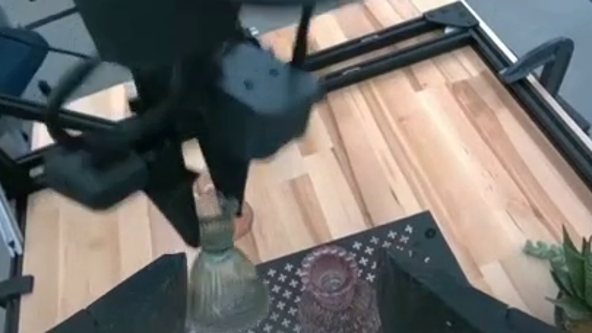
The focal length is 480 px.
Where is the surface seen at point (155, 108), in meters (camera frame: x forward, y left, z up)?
(0.257, 0.078, 0.032)

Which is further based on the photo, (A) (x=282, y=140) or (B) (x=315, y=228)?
(B) (x=315, y=228)

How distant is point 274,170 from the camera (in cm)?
67.0

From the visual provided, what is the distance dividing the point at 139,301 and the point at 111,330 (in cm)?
1.0

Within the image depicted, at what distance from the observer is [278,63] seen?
25.5 cm

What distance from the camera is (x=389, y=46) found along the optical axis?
78.3 cm

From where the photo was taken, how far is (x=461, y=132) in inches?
26.10

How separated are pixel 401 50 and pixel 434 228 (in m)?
0.41

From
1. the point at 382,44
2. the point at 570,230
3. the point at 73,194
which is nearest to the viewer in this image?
the point at 73,194

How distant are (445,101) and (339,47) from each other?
189 millimetres

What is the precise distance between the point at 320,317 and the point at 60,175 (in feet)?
0.82

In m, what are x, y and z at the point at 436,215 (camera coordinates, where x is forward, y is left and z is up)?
(0.594, -0.168, -0.060)

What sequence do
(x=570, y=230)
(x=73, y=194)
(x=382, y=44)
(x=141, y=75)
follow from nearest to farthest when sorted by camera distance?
(x=73, y=194)
(x=141, y=75)
(x=570, y=230)
(x=382, y=44)

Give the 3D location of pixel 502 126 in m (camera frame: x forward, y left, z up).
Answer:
(0.658, -0.268, 0.052)

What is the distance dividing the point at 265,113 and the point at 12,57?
1744 millimetres

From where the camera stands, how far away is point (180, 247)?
0.61m

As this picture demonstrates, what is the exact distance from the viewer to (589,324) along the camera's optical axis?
422mm

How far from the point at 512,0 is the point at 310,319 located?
7.348ft

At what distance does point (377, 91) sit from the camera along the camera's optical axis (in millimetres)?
729

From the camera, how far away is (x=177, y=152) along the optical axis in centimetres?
26.6

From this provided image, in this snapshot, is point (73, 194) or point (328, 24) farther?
point (328, 24)

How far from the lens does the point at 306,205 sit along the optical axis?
628 mm
